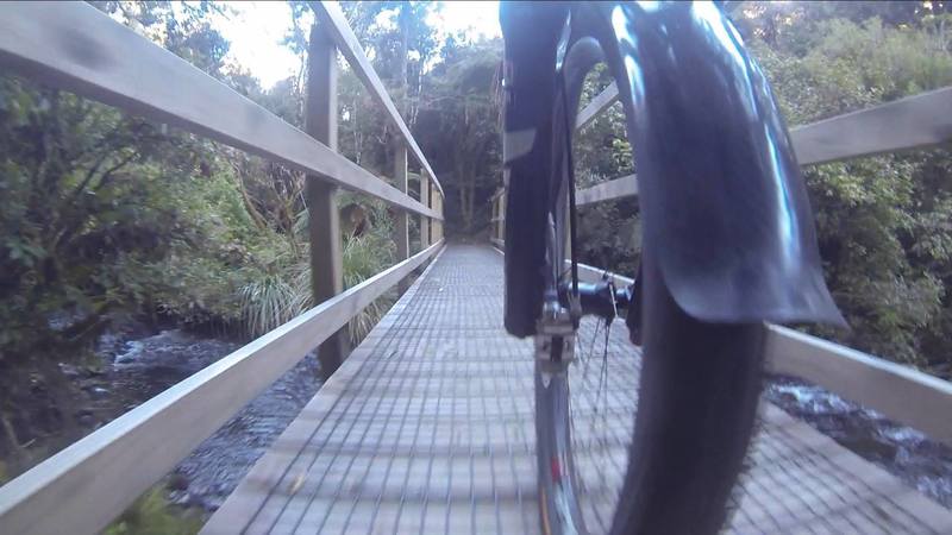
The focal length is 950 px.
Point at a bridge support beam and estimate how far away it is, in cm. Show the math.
Pixel: (324, 190)
Edges: (317, 26), (329, 376)
Apparent size = √((329 - 317)² + (376 - 26)²) = 350 px
Physical size ≈ 112.0 cm
Depth = focal length × physical size / apparent size = 950 × 112.0 / 350 = 304.0 cm
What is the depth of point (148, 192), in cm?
324.3
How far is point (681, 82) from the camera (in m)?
1.53
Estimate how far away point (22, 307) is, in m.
2.79
